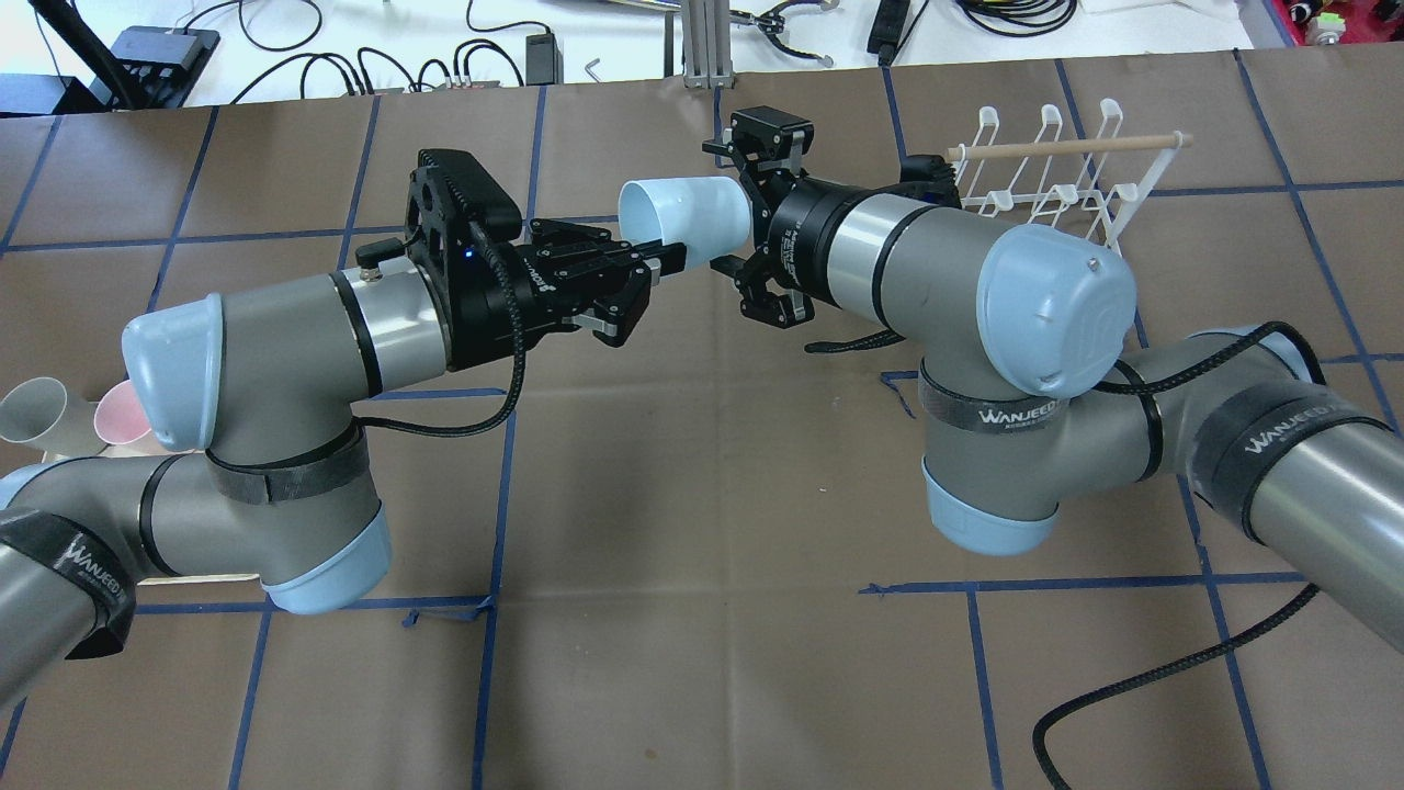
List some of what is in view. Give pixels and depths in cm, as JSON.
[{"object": "aluminium frame post", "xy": [705, 48], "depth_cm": 100.6}, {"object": "black power adapter", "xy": [543, 60], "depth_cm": 120.5}, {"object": "black power strip", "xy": [887, 22], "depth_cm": 119.2}, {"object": "red parts bin", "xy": [1365, 21], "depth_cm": 114.2}]
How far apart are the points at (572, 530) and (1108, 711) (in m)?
0.555
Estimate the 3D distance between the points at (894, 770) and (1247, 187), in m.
0.822
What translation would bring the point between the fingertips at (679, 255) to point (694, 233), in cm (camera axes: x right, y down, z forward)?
1.1, -1.6, 0.1
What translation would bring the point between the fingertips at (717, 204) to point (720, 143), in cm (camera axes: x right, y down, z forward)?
0.1, -3.5, -4.0
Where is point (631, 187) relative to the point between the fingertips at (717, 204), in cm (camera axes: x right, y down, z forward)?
-6.6, -0.9, -1.9
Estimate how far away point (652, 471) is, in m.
0.843
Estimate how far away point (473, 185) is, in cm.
41.5
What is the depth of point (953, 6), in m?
1.220
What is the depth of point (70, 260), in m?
1.013
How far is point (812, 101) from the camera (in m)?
1.047
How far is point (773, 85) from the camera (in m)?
1.067
